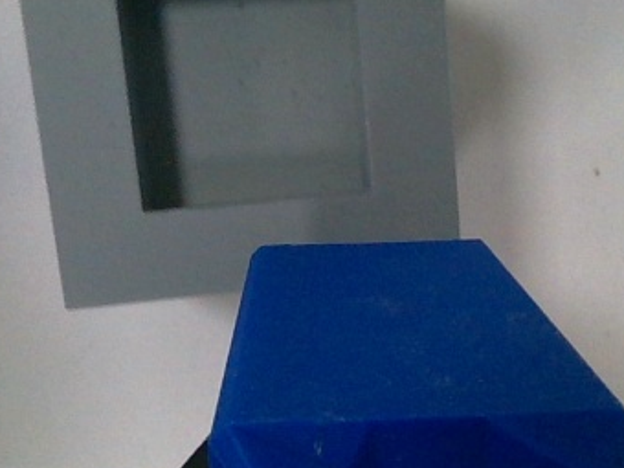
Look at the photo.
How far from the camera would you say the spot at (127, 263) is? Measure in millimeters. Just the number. 159
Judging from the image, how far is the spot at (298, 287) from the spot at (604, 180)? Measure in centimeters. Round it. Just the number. 18
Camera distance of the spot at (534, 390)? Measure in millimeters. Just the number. 77
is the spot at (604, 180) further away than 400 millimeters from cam No
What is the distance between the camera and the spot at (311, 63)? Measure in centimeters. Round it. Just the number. 17
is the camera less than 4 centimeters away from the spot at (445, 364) No
